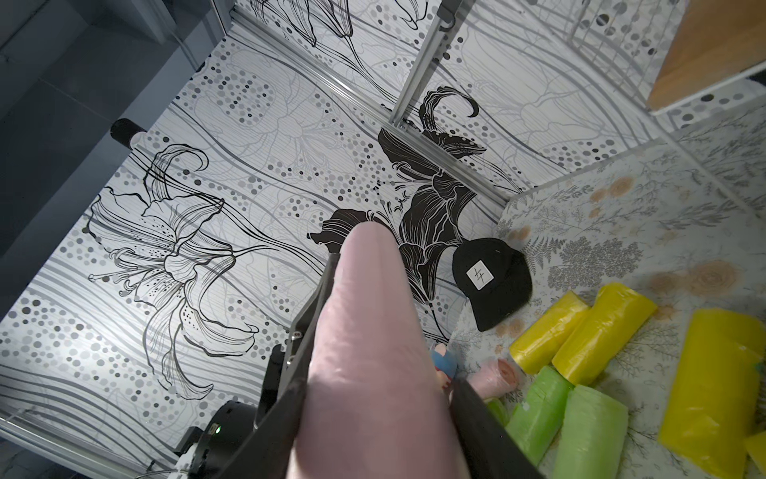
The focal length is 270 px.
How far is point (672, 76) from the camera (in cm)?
17.7
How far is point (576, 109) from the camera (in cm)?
52.4
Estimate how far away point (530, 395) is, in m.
0.382
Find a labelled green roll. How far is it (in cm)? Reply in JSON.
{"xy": [533, 426], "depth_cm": 36.3}
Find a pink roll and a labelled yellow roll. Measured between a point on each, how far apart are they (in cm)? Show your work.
Pink roll: pixel (496, 380), depth: about 45.9 cm
Labelled yellow roll: pixel (536, 346), depth: about 42.4 cm
Difference in the image plane: about 8.2 cm
Depth difference = 45.9 - 42.4 = 3.5 cm
Straight-line distance = sqrt(difference in the image plane^2 + depth difference^2) = sqrt(8.2^2 + 3.5^2) = 8.9 cm
